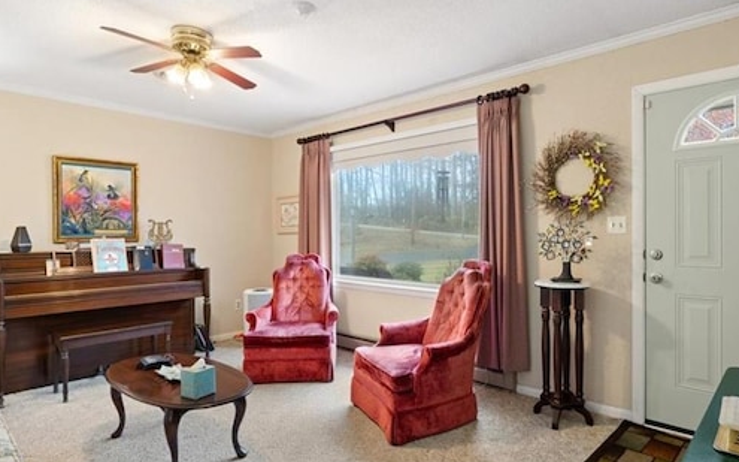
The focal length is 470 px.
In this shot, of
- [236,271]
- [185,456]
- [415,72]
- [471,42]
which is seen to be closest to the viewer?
[185,456]

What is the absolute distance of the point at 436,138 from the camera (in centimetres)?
416

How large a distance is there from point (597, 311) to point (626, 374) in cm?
44

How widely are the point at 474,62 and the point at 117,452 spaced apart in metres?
3.43

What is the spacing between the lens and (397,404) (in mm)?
2724

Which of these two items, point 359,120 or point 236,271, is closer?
point 359,120

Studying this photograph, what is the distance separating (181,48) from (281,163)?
2.98 metres

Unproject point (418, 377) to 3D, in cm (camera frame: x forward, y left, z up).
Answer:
(276, -30, -87)

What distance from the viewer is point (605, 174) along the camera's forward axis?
3.02 meters

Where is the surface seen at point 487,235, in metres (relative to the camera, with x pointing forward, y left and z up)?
(3.64, -0.93, -0.04)

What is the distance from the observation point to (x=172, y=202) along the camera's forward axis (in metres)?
5.22

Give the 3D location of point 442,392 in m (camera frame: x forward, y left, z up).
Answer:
(2.85, -0.46, -1.00)

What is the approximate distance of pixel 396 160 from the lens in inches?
181

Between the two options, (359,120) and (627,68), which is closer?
(627,68)

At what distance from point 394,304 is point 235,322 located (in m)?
2.24

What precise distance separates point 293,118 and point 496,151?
2601mm

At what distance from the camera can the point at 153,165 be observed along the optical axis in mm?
5102

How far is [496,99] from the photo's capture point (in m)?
3.60

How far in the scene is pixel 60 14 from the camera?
287cm

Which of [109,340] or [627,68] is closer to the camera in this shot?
[627,68]

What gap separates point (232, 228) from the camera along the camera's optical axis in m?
5.72

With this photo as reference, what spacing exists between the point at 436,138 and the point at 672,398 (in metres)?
2.65

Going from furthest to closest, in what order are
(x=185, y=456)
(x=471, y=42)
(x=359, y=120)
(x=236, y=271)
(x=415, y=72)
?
(x=236, y=271) > (x=359, y=120) > (x=415, y=72) > (x=471, y=42) > (x=185, y=456)
